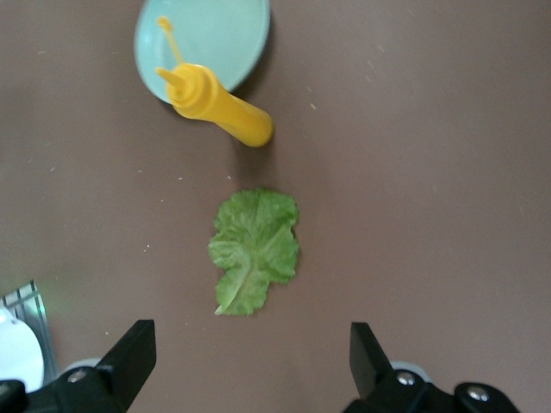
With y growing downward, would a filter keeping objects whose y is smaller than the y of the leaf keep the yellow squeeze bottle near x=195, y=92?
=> yes
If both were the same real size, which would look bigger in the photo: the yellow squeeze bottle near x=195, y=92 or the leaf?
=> the yellow squeeze bottle
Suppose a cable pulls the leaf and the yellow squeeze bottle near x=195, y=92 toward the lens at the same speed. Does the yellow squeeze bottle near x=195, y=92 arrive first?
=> yes
